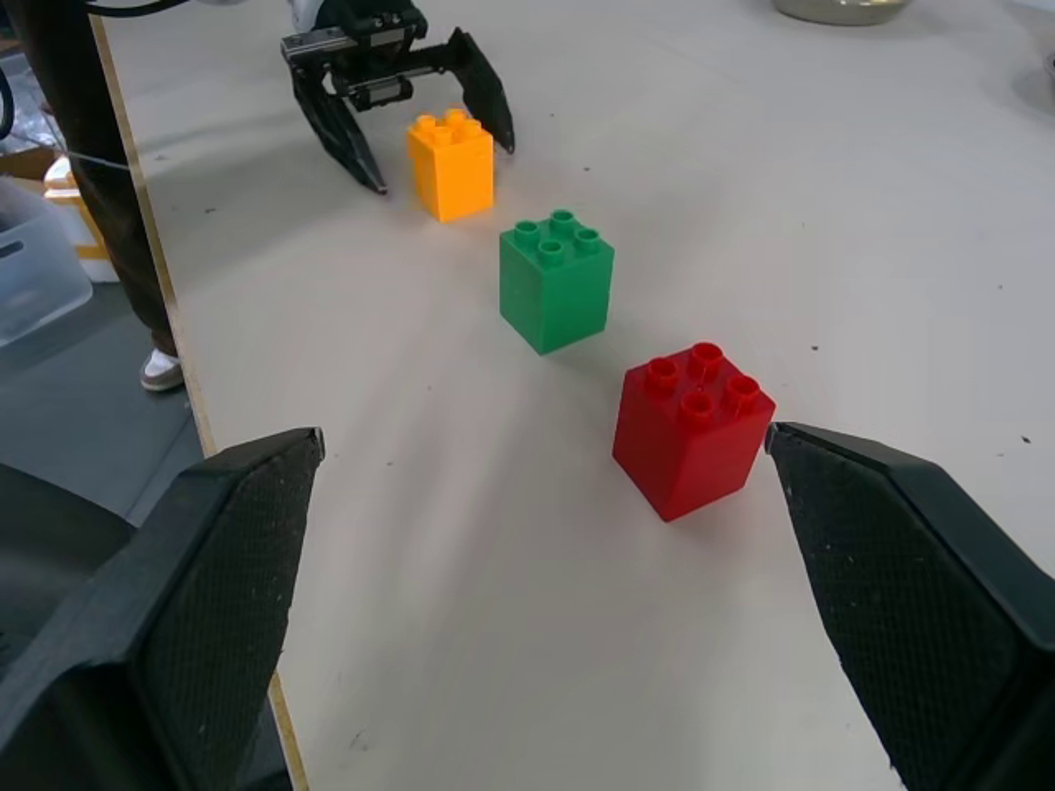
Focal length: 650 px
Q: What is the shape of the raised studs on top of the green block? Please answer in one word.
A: Cylindrical
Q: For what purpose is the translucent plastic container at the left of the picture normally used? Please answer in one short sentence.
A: It is normally used for storing or carrying items.
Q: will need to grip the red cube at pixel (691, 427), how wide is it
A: 4.8 cm
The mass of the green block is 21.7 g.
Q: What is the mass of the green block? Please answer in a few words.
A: 21.7 g
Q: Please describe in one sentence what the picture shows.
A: The picture shows orange, green and red toy building blocks in a diagonal row on a pale tabletop, with the dark jaws of one gripper in the foreground and another black gripper beside the orange block.
